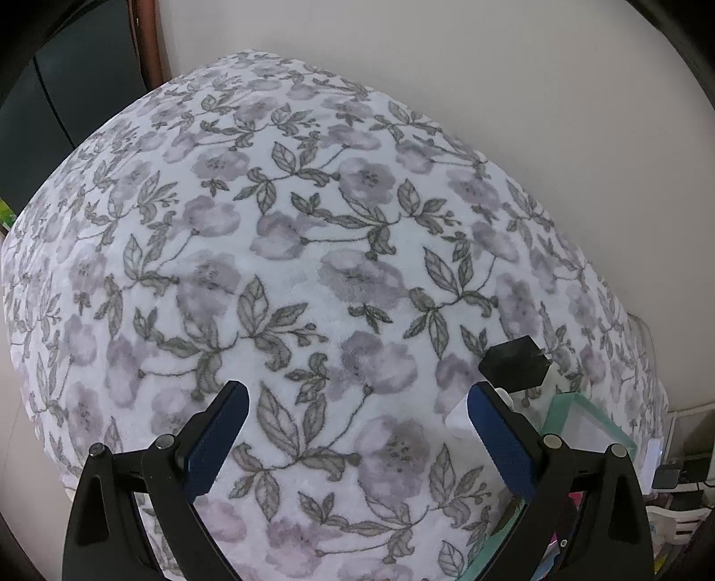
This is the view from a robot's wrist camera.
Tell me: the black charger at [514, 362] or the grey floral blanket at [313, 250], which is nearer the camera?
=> The black charger.
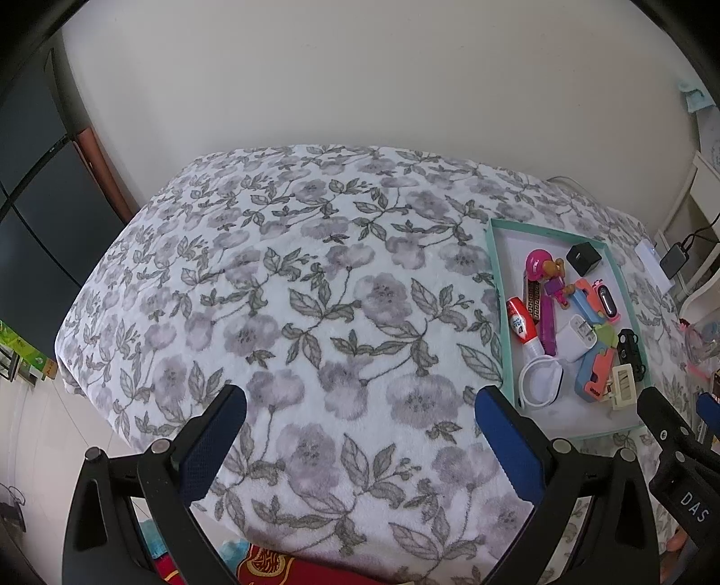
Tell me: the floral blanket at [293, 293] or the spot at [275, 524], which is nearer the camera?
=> The spot at [275, 524].
